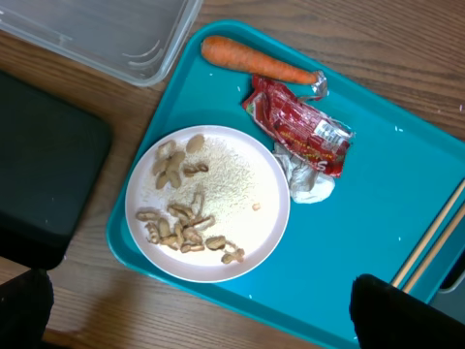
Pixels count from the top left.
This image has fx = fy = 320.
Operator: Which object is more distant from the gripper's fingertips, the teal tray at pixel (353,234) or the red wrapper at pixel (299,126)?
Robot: The teal tray.
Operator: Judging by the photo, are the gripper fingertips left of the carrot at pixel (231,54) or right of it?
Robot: Left.
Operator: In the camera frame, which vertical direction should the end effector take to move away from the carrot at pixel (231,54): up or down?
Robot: Down.
